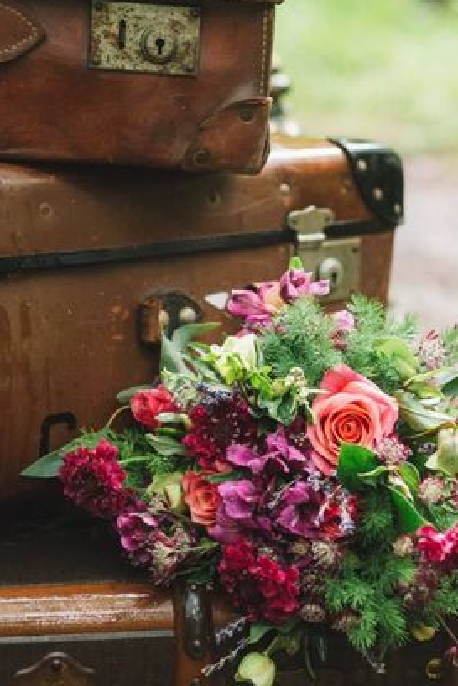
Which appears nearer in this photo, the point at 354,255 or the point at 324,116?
the point at 354,255

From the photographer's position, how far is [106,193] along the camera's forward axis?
235 centimetres

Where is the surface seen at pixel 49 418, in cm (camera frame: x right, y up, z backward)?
(-30, -13, -236)

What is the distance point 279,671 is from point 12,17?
1123 mm

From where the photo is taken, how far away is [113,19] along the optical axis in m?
2.29

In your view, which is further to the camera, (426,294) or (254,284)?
(426,294)

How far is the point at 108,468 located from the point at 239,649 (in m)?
0.34

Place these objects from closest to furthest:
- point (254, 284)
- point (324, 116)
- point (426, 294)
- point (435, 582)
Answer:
point (435, 582), point (254, 284), point (426, 294), point (324, 116)

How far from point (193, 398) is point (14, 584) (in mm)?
390

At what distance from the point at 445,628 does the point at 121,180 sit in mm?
921

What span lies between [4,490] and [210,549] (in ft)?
1.44

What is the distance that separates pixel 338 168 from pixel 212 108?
0.40 metres

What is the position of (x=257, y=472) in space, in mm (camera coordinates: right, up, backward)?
(42, -191, -2039)

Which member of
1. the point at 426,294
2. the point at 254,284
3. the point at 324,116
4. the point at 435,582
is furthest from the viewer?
the point at 324,116

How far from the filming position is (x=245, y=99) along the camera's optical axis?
232cm

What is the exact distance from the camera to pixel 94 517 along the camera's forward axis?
2339mm

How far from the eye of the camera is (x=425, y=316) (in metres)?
5.86

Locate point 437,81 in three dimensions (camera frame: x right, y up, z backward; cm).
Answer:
(143, 179, -953)

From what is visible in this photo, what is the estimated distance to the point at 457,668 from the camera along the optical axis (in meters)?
2.12

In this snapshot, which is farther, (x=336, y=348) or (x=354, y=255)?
(x=354, y=255)

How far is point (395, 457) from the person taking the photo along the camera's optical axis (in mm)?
2031

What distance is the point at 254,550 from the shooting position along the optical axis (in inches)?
79.3

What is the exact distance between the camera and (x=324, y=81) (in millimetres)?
9812
